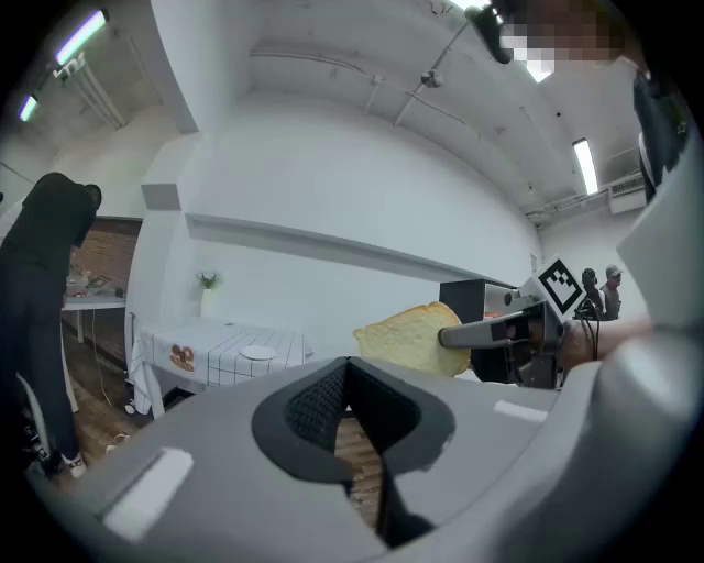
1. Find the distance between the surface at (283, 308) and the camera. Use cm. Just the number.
117
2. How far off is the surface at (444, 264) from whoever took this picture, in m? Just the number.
1.47
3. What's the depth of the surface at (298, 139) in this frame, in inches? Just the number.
46
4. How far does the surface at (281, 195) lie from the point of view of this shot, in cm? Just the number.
108
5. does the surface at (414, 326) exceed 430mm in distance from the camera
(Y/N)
N
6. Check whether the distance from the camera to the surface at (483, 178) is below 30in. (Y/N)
N
